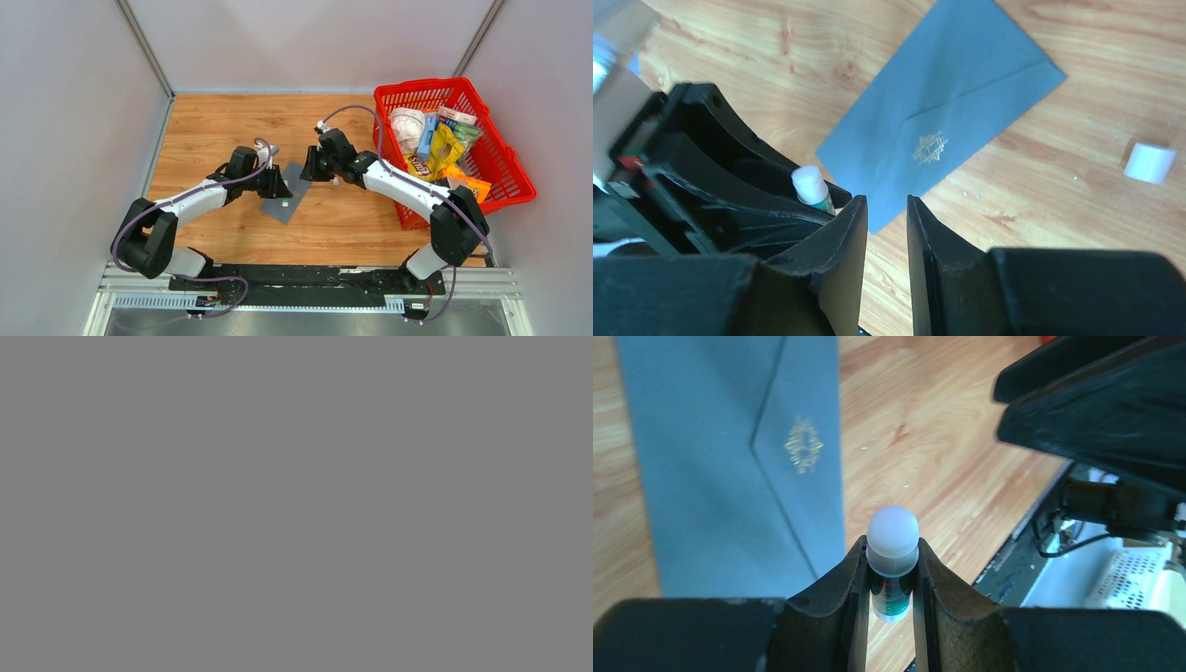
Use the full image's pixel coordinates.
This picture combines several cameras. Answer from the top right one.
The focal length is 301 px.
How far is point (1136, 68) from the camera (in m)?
0.185
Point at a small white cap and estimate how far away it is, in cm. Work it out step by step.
Pixel: (1148, 162)
Edge pixels: (1145, 182), (1154, 145)
Apparent span = sqrt((1154 - 1145)**2 + (182 - 145)**2) = 38 px
True span ~ 2.2 cm
Distance = focal length * true span / apparent span = 301 * 2.2 / 38 = 17.4 cm
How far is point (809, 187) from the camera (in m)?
0.182
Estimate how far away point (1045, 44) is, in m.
0.207
